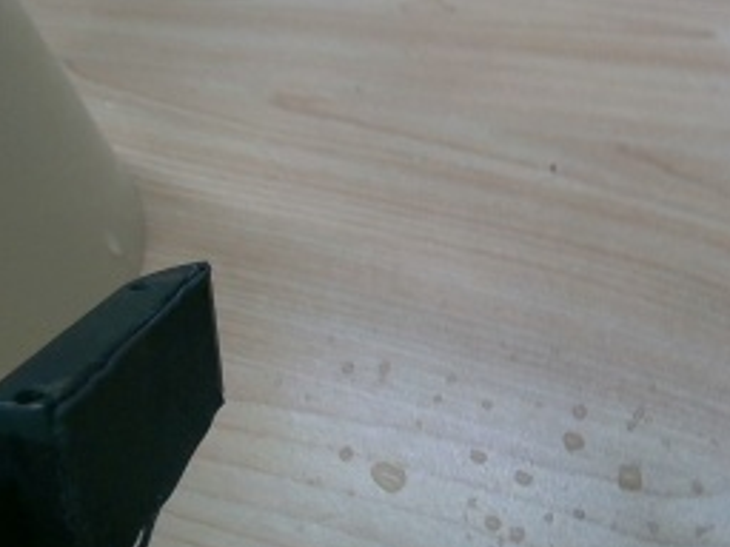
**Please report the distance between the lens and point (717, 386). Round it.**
approx. 14 cm

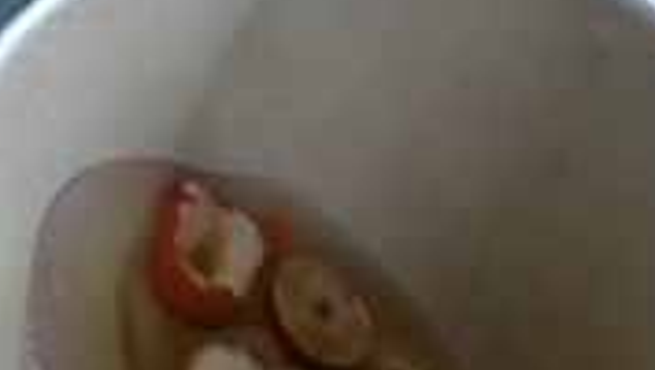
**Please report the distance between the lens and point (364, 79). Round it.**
approx. 12 cm

